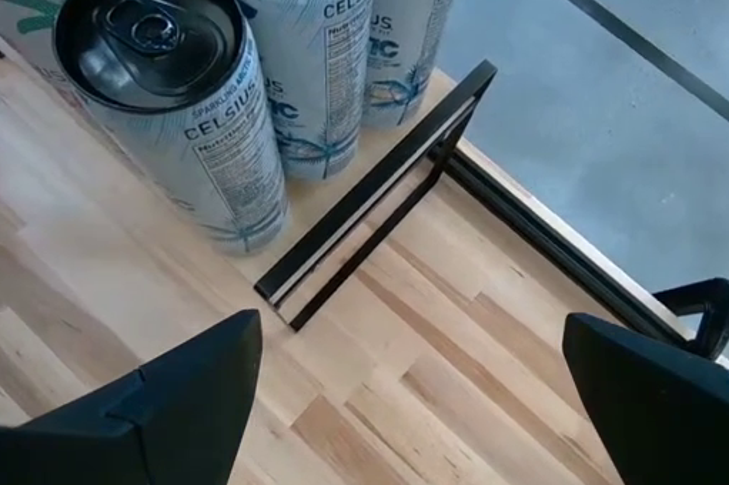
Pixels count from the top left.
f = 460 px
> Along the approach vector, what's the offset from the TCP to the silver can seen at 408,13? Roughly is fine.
14 centimeters
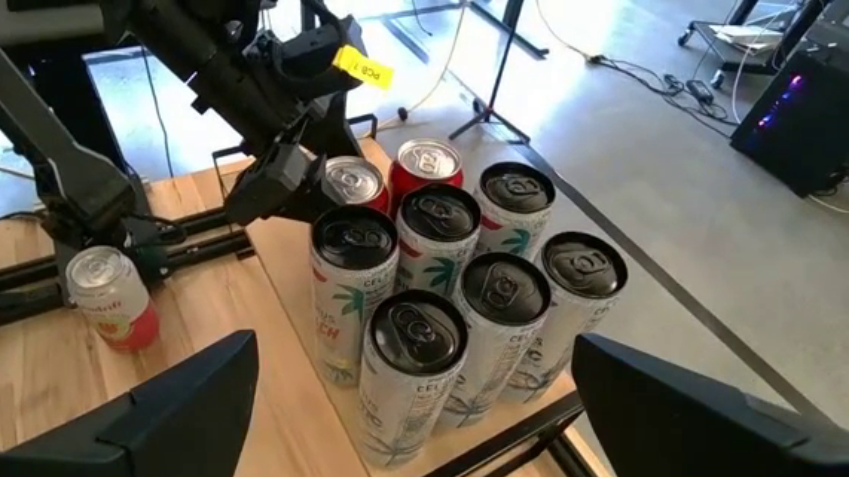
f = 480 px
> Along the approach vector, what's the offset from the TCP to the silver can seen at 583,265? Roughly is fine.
19 centimeters
